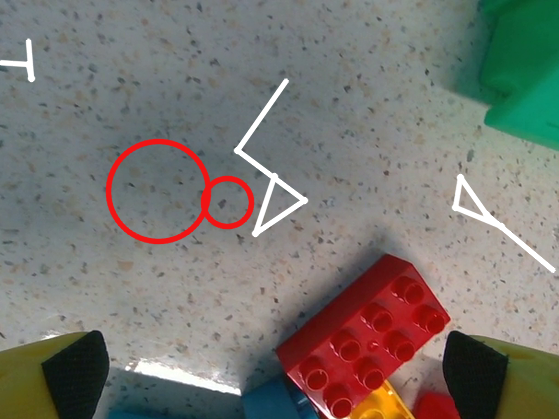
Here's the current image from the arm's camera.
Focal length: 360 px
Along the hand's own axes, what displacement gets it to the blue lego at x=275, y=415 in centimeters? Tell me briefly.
Estimate: 0.0 cm right, 5.2 cm down and 1.8 cm forward.
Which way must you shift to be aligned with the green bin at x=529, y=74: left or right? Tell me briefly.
Right.
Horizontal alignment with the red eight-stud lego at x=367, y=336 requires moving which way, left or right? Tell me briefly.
My answer: right.
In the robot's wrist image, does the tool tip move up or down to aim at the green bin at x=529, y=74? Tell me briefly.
Move the hand up.
